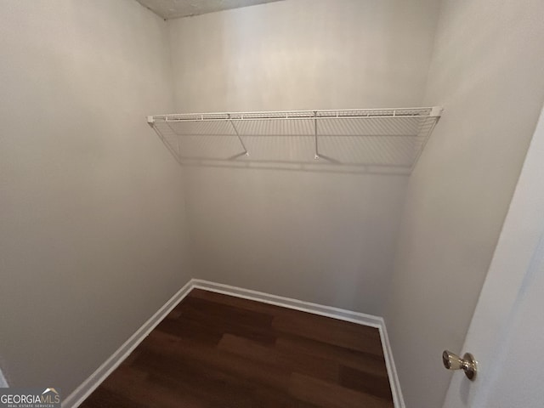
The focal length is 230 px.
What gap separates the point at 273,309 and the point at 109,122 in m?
1.87

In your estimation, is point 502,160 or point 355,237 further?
point 355,237

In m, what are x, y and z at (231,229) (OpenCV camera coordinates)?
(-0.36, 0.23, 2.02)

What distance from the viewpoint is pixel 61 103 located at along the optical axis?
44.7 inches

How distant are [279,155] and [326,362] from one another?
1496mm

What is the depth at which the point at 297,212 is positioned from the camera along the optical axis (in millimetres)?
1779

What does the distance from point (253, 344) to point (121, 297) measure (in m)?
0.99

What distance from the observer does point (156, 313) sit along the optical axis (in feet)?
6.26

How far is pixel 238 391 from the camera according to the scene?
1.41m

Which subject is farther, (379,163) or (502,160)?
(379,163)

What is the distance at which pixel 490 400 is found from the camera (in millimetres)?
496

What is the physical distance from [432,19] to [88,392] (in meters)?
2.93

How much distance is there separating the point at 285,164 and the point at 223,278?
1.27 meters

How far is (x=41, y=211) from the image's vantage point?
3.58 ft

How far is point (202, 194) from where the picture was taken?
6.56 ft

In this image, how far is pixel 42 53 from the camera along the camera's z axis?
41.2 inches

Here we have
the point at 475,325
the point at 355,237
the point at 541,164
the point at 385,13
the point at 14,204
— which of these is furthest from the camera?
the point at 355,237

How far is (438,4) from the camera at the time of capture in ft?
4.03

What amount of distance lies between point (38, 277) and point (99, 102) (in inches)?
38.2

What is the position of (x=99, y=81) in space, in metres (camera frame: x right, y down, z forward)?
(-0.98, -0.70, 1.30)

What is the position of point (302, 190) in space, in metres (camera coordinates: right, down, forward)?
(0.23, -0.10, 1.72)

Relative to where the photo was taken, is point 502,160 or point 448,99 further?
point 448,99

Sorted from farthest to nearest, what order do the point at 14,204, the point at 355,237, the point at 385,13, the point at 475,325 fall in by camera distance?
1. the point at 355,237
2. the point at 385,13
3. the point at 14,204
4. the point at 475,325
